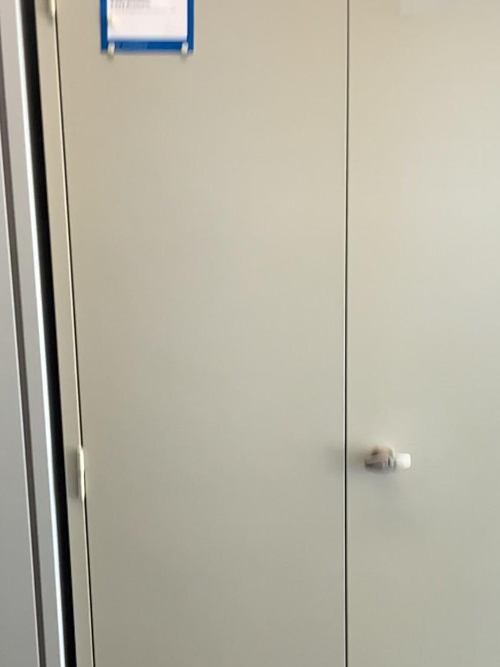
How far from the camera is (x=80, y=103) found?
1574 millimetres

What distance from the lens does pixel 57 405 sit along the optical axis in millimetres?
1634

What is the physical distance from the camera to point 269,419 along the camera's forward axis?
66.4 inches

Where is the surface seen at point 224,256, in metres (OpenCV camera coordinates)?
(-0.04, -0.13, 1.64)

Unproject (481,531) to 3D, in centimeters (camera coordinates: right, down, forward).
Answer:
(42, 36, 177)

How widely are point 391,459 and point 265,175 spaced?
54cm

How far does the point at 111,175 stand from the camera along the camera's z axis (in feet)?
5.23

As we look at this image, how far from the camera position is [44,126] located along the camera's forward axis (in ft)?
5.15

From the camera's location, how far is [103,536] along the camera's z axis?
5.51 ft

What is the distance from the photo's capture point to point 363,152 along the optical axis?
165cm

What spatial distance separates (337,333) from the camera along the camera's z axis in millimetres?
1683

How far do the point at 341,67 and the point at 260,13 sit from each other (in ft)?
0.52

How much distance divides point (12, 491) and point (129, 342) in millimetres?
326

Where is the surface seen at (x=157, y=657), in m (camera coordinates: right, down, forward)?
(-0.17, 0.60, 1.72)

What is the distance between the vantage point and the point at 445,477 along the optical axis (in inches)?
68.7
